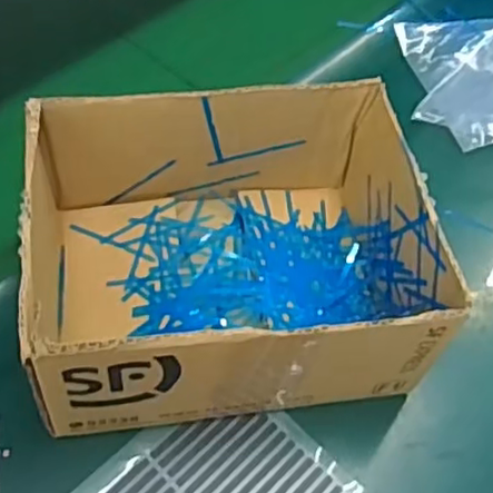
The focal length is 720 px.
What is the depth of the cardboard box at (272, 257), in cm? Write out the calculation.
Edges: (17, 297), (472, 297)
Physical size ≈ 24.5 cm
Apparent size = 472 - 17 = 455 px
Depth = focal length · physical size / apparent size = 720 · 24.5 / 455 = 38.8 cm
